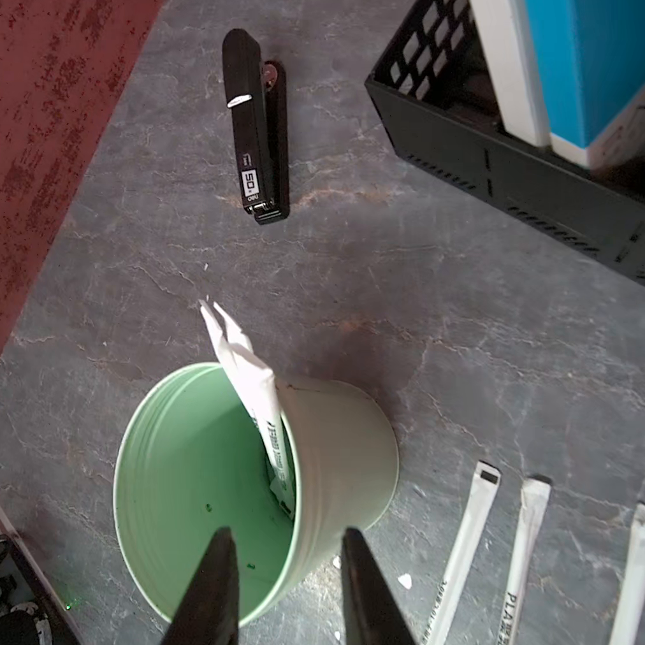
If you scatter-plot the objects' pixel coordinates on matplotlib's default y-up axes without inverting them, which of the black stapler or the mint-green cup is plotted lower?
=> the black stapler
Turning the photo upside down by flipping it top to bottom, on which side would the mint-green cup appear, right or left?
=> left
